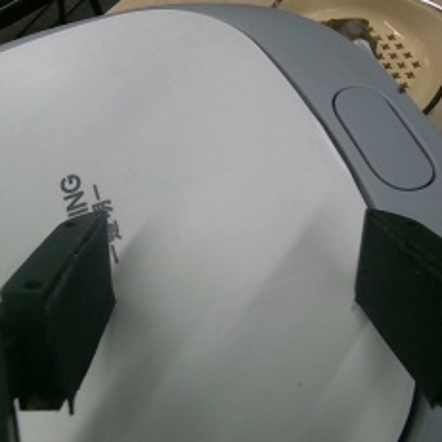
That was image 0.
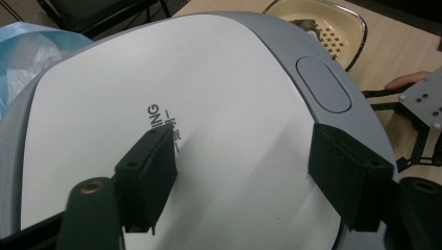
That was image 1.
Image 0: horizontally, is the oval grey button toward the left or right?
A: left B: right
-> B: right
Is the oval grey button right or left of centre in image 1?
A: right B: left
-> A: right
